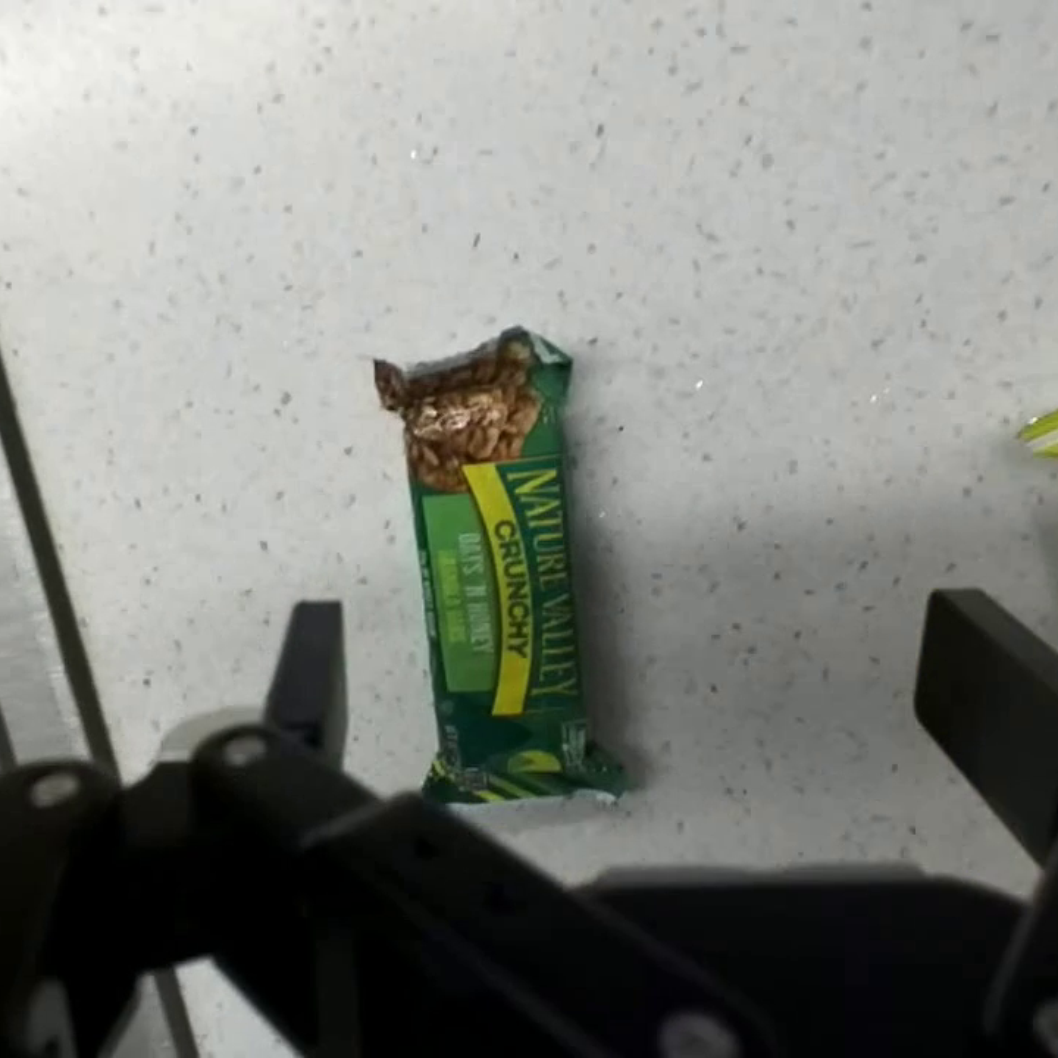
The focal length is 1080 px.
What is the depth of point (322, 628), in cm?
14.7
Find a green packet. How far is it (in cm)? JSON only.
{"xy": [476, 401], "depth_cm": 26.2}
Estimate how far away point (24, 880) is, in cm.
9.5
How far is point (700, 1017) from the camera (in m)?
0.072
